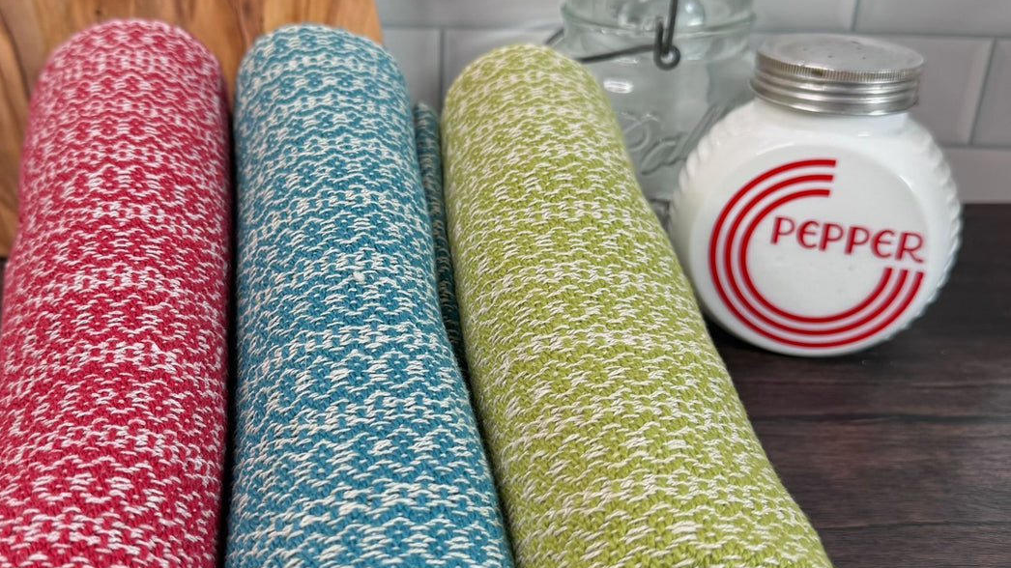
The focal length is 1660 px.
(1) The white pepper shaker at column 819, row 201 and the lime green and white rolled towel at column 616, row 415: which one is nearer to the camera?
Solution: The lime green and white rolled towel is nearer.
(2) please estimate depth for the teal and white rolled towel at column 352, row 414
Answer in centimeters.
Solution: I'd estimate 43.1 cm.
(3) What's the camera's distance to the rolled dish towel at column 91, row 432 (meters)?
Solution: Close to 0.429 m.
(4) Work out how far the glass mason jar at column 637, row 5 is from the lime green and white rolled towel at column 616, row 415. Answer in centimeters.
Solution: It comes to 26.5 cm.
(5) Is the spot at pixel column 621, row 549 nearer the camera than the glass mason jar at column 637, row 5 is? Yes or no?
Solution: Yes.
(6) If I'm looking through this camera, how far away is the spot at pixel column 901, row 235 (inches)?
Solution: Depth: 21.8 in.
